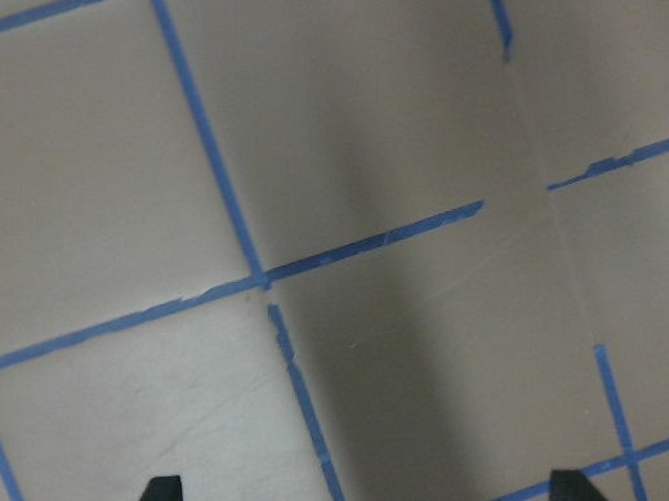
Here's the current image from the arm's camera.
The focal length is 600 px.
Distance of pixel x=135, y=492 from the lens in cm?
The estimated depth of pixel x=135, y=492 from the camera is 46.6 cm.

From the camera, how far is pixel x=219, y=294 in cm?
From the look of it, pixel x=219, y=294 is 46.2 cm from the camera.

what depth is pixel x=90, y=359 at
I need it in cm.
Looking through the camera, pixel x=90, y=359 is about 45.6 cm away.

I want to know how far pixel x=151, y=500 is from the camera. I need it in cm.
The camera depth at pixel x=151, y=500 is 12.8 cm.

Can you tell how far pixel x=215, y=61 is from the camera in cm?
The range from the camera to pixel x=215, y=61 is 45.1 cm.

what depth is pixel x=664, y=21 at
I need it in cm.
The distance between the lens and pixel x=664, y=21 is 48.0 cm.

